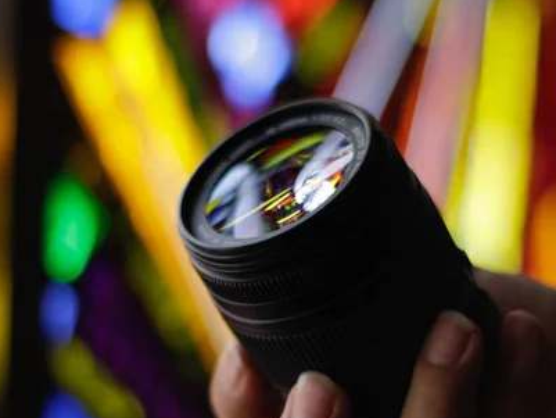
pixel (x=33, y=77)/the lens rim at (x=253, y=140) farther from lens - pixel (x=33, y=77)
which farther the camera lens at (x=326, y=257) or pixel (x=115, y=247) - pixel (x=115, y=247)
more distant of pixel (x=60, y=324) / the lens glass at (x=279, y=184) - pixel (x=60, y=324)
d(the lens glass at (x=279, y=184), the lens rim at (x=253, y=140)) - 1.0in
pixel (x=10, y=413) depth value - 23.4in
